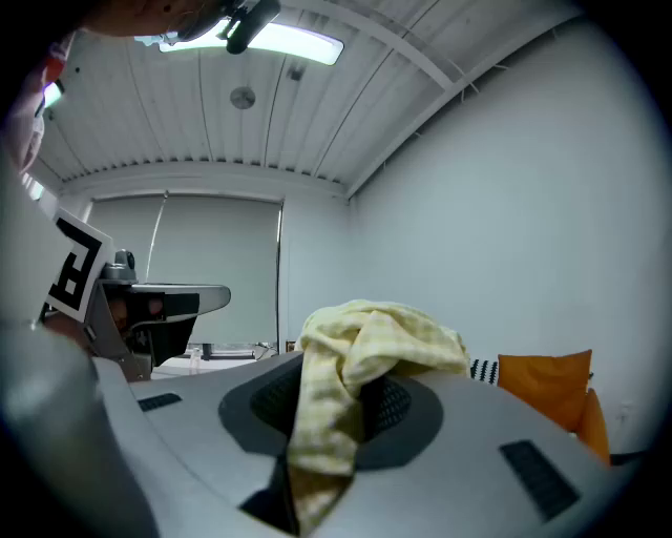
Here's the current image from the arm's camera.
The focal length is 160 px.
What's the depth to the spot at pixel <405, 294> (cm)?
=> 140.2
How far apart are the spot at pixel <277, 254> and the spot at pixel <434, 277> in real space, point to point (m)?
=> 1.703
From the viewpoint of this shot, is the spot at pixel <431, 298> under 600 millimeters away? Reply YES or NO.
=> NO.
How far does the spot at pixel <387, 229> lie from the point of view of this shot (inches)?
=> 64.8
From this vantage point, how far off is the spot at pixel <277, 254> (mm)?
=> 1894
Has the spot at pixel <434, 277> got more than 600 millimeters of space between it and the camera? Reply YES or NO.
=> YES.
